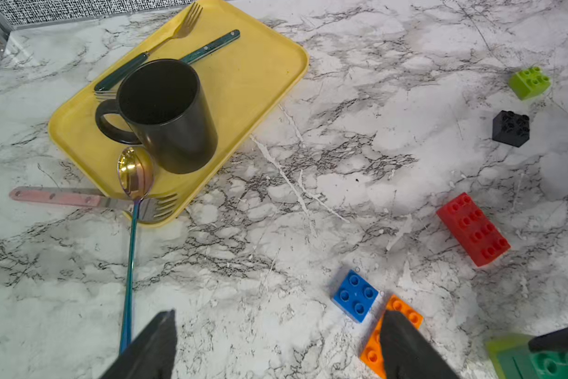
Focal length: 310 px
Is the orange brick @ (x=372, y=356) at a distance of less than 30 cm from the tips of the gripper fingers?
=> yes
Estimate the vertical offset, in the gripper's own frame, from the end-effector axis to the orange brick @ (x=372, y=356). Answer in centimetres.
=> down 18.6 cm
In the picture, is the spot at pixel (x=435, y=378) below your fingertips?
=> yes
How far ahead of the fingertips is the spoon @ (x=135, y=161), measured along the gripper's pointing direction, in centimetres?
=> roughly 22.5 cm
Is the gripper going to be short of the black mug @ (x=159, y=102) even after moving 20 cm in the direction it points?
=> yes
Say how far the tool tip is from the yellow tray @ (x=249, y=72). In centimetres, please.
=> roughly 36.3 cm
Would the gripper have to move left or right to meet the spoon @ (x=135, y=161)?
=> left
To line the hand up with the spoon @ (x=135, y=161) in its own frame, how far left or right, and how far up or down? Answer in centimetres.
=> left 14.6 cm and down 7.2 cm
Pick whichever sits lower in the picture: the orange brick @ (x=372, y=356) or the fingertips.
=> the orange brick @ (x=372, y=356)
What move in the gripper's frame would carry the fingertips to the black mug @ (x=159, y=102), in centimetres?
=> left 12.7 cm, down 2.6 cm and forward 27.2 cm
